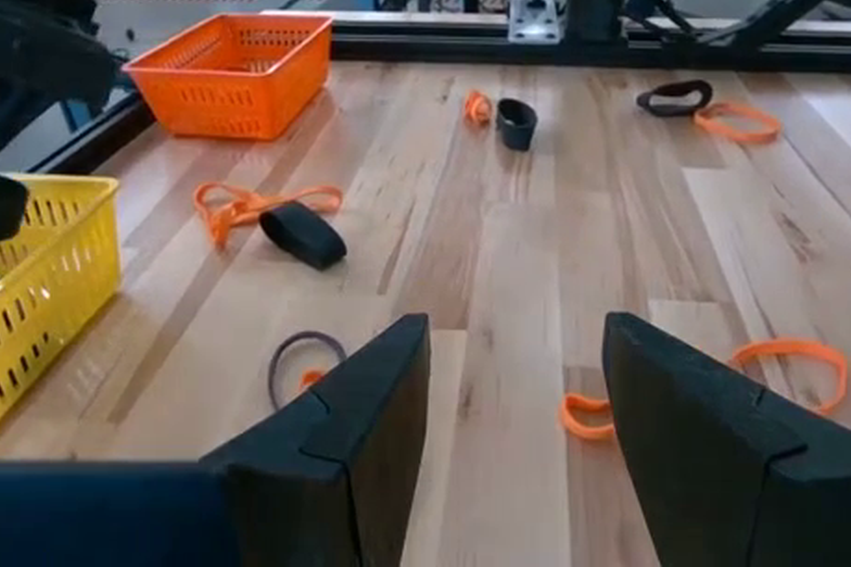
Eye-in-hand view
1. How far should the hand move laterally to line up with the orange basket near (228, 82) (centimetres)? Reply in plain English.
With respect to the gripper tips, the lateral displacement of the orange basket is 18.2 centimetres to the left.
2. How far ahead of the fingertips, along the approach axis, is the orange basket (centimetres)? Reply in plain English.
The fingertips would draw even with the orange basket after a forward move of 33.9 centimetres.
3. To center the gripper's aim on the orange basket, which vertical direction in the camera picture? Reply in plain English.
The gripper, to aim squarely at the orange basket, must move in the image up.
